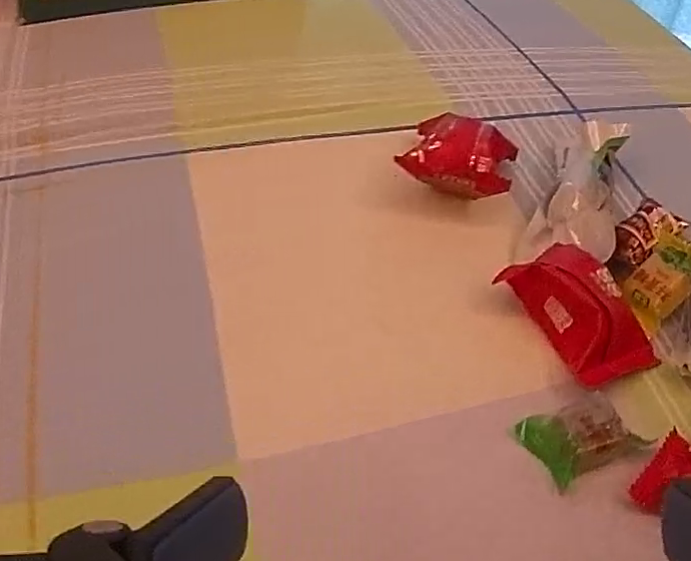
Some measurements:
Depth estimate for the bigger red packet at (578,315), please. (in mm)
275 millimeters
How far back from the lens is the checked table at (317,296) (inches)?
11.7 inches
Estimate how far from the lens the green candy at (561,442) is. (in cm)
24.2 centimeters
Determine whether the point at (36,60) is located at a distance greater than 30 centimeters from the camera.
Yes
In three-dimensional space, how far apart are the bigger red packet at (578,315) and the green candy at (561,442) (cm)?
5.6 centimeters
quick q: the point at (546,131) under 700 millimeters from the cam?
Yes
